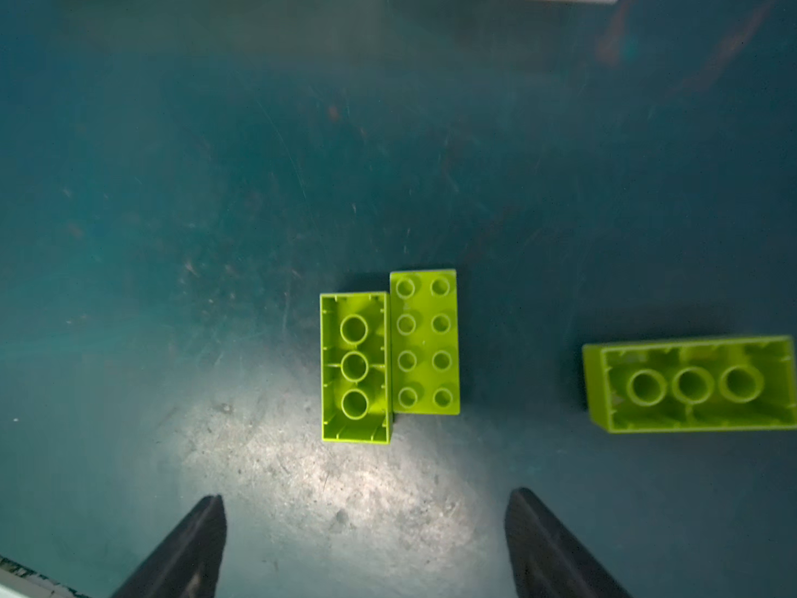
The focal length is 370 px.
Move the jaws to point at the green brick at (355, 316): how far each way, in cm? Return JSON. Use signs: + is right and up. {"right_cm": 0.4, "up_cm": 0.5}
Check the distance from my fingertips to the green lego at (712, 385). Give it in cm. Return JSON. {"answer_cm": 15.0}
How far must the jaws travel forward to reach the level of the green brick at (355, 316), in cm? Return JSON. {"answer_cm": 8.9}
